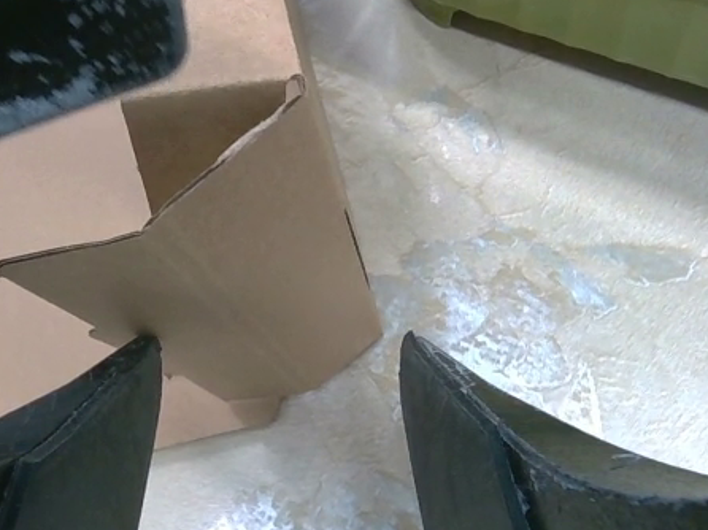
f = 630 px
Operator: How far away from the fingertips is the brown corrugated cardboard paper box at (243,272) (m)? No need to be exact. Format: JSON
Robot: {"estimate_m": 0.03}
